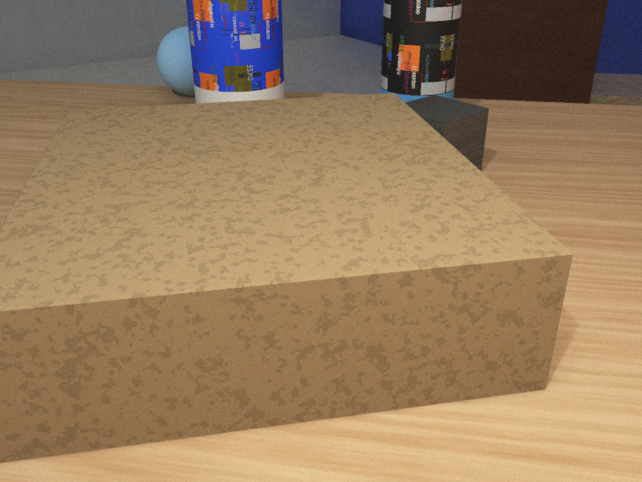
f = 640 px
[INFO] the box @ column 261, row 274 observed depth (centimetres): 21.4
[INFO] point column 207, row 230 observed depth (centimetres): 24.3
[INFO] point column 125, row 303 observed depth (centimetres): 20.3
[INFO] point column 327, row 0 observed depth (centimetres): 450.1
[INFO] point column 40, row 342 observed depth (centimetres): 20.4
